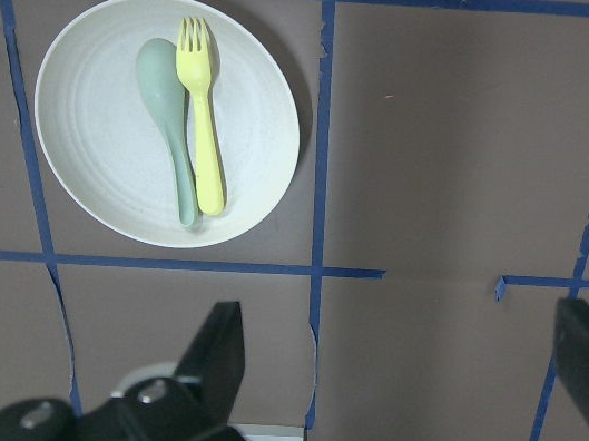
Query: From the gripper's perspective, how far above or below its aim is the plate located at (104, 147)?
Result: up by 0.014 m
Query: The plate left of the gripper? Reply YES or NO.
Result: YES
